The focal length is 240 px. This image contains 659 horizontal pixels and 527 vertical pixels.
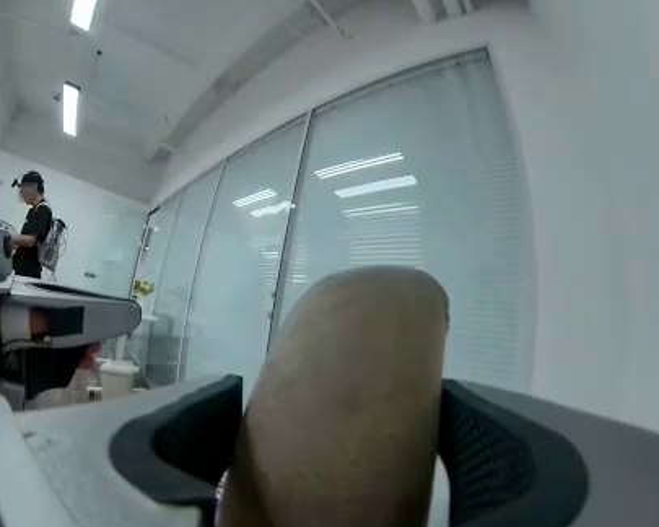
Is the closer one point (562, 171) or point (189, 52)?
point (562, 171)

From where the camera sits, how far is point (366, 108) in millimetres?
1181

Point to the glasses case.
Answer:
[340, 470]

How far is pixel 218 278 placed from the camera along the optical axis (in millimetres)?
1641

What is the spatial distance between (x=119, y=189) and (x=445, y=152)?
5061 mm

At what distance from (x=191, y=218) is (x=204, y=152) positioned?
0.883m

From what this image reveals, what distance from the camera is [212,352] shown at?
4.908 feet

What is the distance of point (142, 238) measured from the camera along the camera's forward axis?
12.606 ft

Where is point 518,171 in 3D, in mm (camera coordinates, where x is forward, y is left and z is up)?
(671, -633, 312)

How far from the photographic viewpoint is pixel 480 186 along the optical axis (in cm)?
74.7

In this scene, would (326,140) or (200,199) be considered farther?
(200,199)

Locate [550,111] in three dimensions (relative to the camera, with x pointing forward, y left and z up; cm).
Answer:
(59.2, -77.3, 53.9)

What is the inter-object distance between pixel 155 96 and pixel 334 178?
3.178 metres

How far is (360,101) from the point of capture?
122.6 cm

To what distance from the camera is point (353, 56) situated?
1.334 metres

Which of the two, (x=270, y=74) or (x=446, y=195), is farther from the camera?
(x=270, y=74)

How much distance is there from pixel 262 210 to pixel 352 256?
769 mm

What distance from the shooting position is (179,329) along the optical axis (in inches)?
74.90
